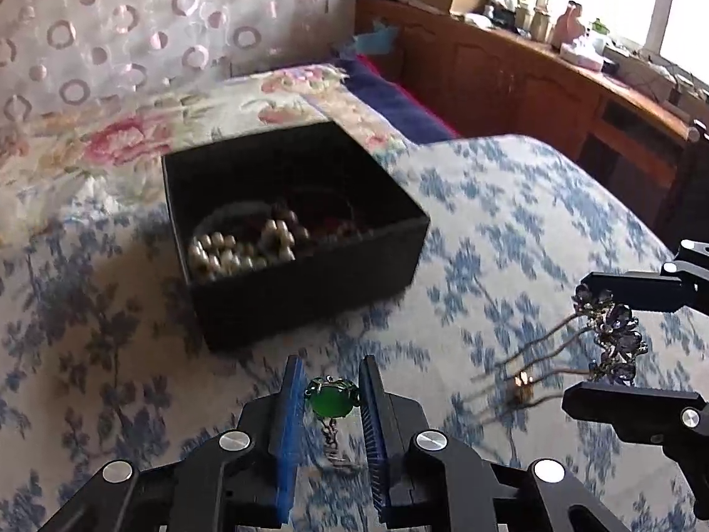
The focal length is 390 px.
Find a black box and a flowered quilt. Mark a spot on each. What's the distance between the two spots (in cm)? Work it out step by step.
Black box: at (247, 307), depth: about 18.2 cm
Flowered quilt: at (52, 353), depth: about 18.7 cm
Difference across the image: about 13.4 cm
Depth difference = 18.7 - 18.2 = 0.5 cm
Straight-line distance = sqrt(difference across the image^2 + depth difference^2) = sqrt(13.4^2 + 0.5^2) = 13.4 cm
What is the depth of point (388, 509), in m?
0.065
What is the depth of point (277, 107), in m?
1.073
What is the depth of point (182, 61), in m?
1.667
